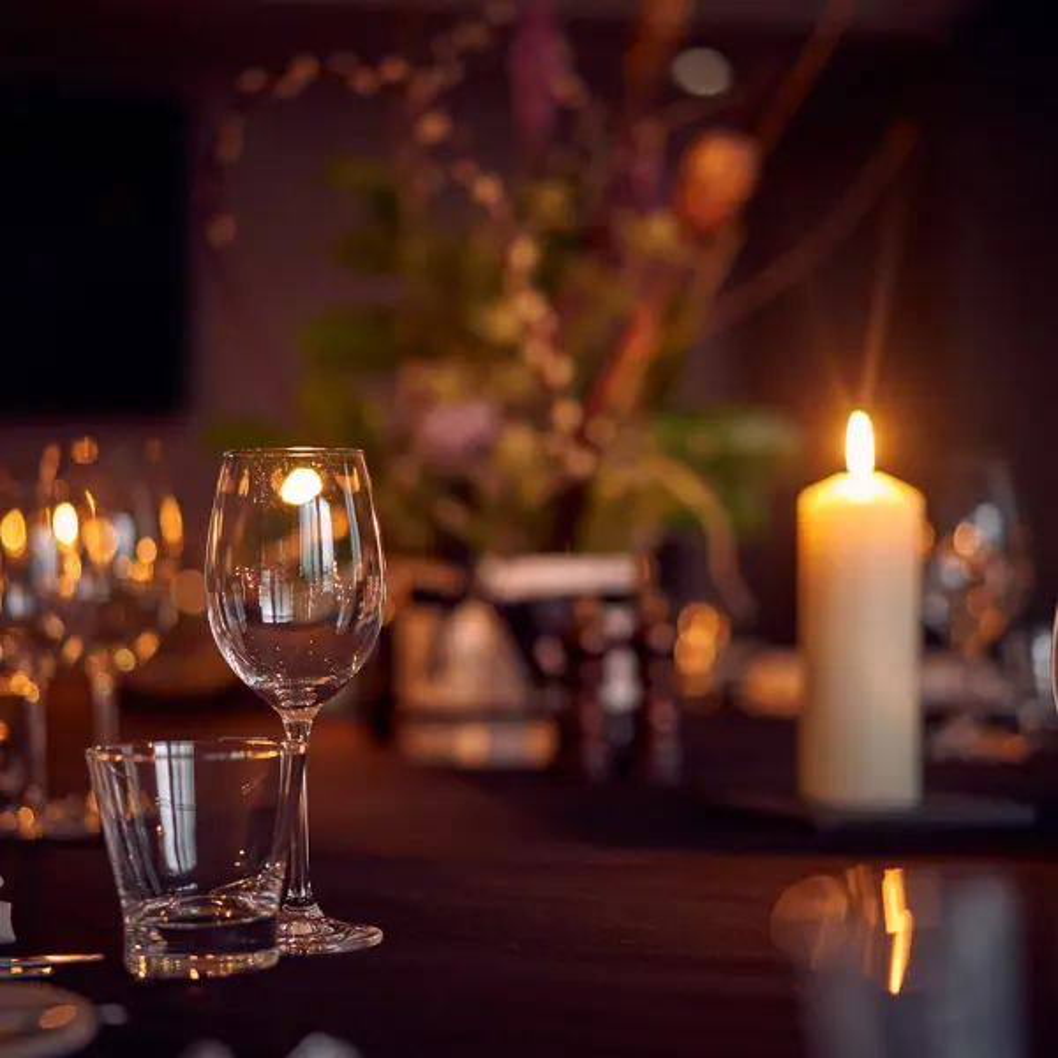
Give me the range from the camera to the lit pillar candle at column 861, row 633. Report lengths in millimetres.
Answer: 1571
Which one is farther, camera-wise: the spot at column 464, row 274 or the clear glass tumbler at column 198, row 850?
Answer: spot at column 464, row 274
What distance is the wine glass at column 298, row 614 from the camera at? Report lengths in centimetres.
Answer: 129.3
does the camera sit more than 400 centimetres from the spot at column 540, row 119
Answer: no
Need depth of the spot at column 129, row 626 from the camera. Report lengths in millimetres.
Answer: 1753
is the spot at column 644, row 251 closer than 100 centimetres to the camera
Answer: no
